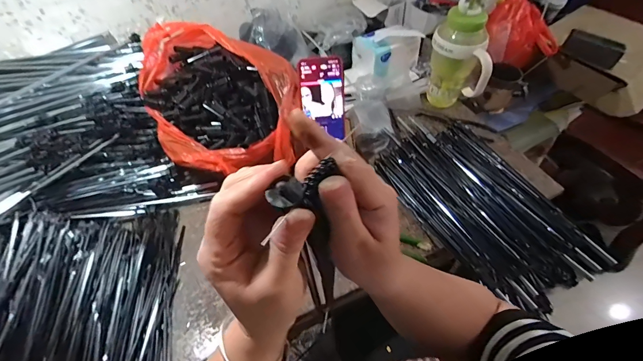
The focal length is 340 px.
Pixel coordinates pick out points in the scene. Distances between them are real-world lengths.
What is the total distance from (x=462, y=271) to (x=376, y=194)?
408 millimetres

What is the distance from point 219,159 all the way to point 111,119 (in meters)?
0.216

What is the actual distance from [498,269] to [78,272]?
0.618 m

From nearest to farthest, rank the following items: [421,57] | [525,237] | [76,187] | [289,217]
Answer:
[289,217], [525,237], [76,187], [421,57]

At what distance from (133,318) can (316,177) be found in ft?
1.445

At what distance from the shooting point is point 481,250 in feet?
1.763

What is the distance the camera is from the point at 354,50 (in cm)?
83.8

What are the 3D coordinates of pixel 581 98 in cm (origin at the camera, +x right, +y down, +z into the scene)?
(69.3, -21.8, 89.7)

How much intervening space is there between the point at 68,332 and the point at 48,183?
0.891ft

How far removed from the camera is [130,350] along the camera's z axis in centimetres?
45.5

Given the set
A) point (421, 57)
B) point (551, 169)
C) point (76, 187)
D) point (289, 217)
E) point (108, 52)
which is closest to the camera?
point (289, 217)

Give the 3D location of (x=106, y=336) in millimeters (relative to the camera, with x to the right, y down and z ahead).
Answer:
(-289, 210, 453)

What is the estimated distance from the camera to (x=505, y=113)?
88.6 centimetres

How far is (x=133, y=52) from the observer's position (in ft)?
2.368

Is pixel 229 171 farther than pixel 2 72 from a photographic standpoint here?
No

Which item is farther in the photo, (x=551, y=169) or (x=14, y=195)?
(x=551, y=169)

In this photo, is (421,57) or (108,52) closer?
(108,52)

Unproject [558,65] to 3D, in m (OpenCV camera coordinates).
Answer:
(0.630, -0.305, 0.894)

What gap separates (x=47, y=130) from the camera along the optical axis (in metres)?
0.545

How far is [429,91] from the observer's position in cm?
80.1

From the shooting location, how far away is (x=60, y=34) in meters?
0.684

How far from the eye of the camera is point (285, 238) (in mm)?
183

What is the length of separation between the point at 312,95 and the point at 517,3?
2.101 ft
